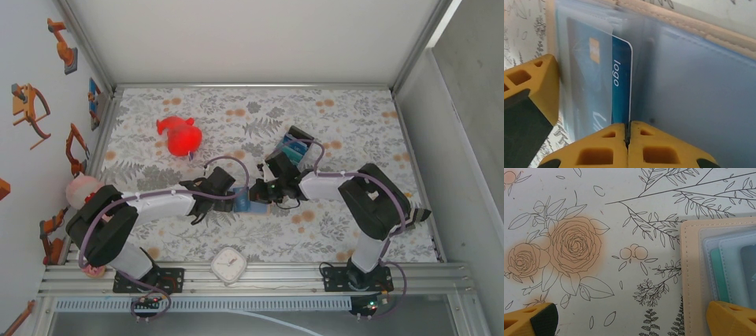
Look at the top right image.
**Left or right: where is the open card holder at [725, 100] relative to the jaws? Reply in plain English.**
Right, no doubt.

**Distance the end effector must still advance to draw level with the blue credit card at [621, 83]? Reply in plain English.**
1.1 cm forward.

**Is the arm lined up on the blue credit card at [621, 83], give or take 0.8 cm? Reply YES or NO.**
NO

